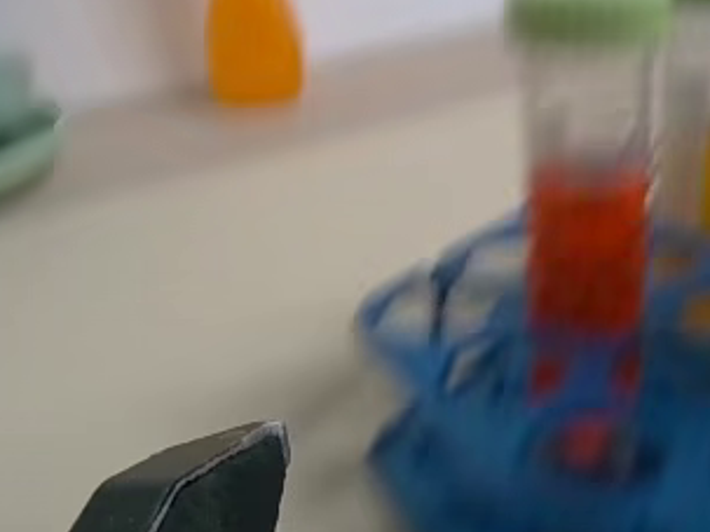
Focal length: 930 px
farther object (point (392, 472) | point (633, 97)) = Point (392, 472).
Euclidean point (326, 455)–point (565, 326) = 7 cm.
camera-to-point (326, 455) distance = 24 cm.
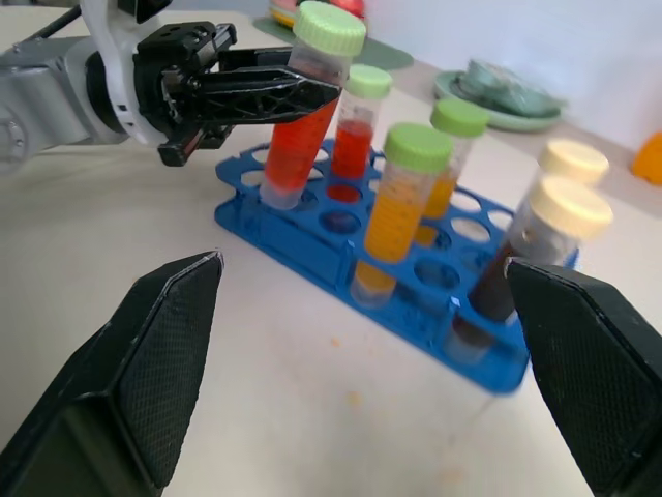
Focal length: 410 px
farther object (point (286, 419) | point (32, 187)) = Point (32, 187).
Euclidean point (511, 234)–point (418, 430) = 11 cm.
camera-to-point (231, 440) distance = 19 cm.
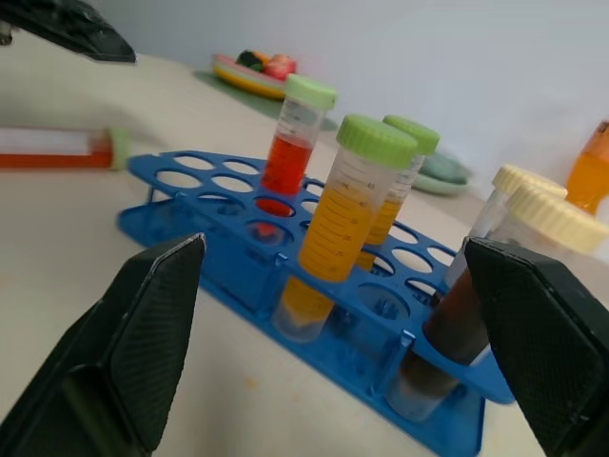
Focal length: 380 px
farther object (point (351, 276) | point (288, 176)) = Point (288, 176).
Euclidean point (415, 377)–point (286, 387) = 6 cm.
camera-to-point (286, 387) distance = 17 cm.
